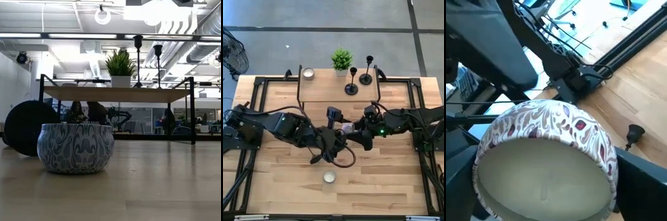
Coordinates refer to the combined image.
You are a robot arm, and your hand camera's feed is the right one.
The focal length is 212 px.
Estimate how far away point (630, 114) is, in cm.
49.5
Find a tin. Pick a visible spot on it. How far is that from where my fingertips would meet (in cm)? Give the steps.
Where the fingertips would meet: at (547, 154), depth ≈ 10.9 cm
Tin: at (546, 165), depth ≈ 9.7 cm
Ahead = object depth - fingertip depth = 9.7 - 10.9 = -1.2 cm
Right of the fingertips ≈ -0.2 cm
Down from the fingertips ≈ 0.3 cm
Distance = √(ahead² + right² + down²) = √((-1.2)² + (-0.2)² + 0.3²) = 1.3 cm
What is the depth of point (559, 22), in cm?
334.8
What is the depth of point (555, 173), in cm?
9.8
